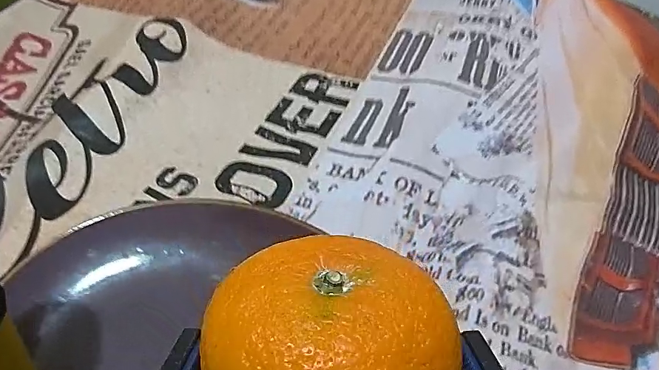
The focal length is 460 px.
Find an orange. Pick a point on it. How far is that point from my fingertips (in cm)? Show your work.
Where the fingertips would meet: at (332, 353), depth: about 12.9 cm
Orange: at (331, 343), depth: about 8.8 cm
Forward = object depth - fingertip depth = 8.8 - 12.9 = -4.1 cm
Right of the fingertips: about 0.0 cm
Down from the fingertips: about -1.4 cm
Straight-line distance = sqrt(forward^2 + right^2 + down^2) = sqrt((-4.1)^2 + 0.0^2 + (-1.4)^2) = 4.3 cm
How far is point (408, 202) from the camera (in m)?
0.232
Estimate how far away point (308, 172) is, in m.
0.248
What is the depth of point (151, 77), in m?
0.284
